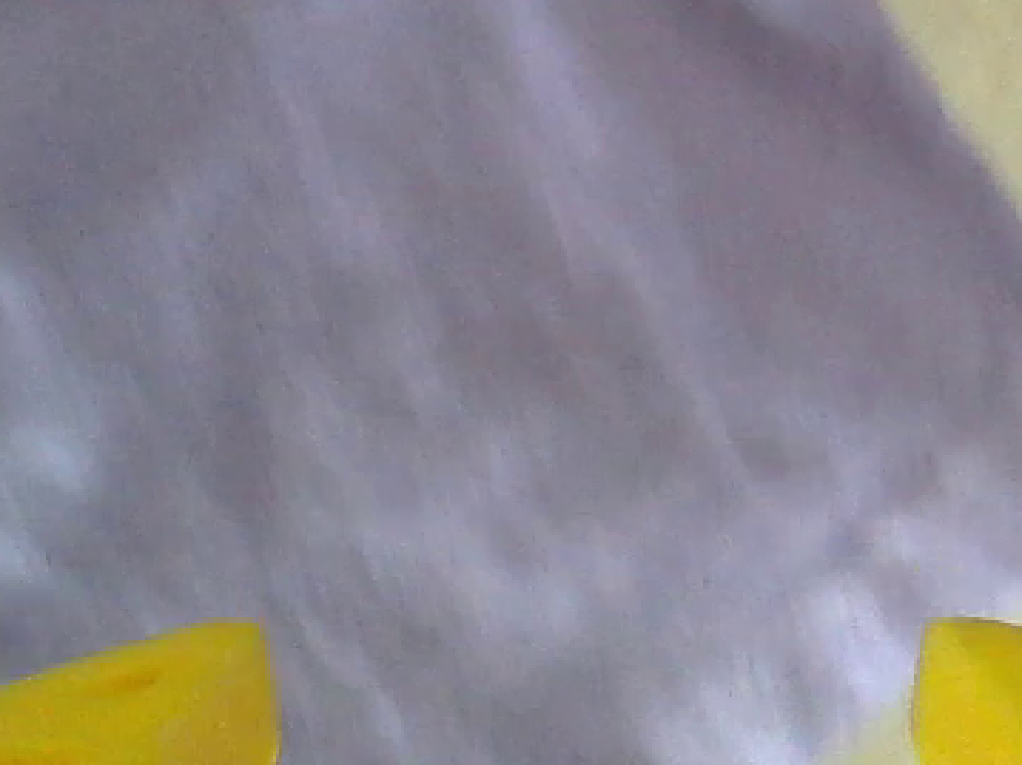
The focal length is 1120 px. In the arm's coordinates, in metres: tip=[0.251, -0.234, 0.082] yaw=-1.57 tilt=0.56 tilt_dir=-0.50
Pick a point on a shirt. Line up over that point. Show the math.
Shirt: pixel (343, 197)
Going straight down, the gripper lands at: (456, 527)
Offset right in the image ≈ -0.016 m
Offset up in the image ≈ 0.045 m
Image right, in the arm's axes = (cos(yaw), sin(yaw)) = (cos(-1.57), sin(-1.57)) = (0.001, -1.000)
Image up, in the arm's axes = (-sin(yaw), cos(yaw)) = (1.000, 0.001)
Move = offset right × image right + offset up × image up = -0.016 × (0.001, -1.000) + 0.045 × (1.000, 0.001) = (0.045, 0.016) m
Goal = tip + move = (0.251, -0.234) + (0.045, 0.016) = (0.296, -0.218) m
Length of the move = √(0.045² + 0.016²) = 0.048 m
Lined up to begin with (within 0.02 m)? 0.048 ≥ 0.02, so no
